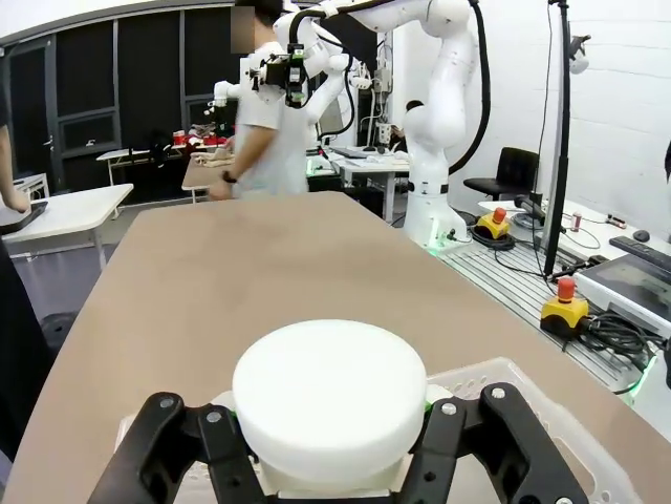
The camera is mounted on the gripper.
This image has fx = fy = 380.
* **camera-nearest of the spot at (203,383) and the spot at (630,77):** The spot at (203,383).
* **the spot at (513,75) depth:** 2.92 m.
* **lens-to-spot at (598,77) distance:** 2.10 m.
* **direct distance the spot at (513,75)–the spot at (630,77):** 1.24 m.
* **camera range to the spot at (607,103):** 2.09 m.
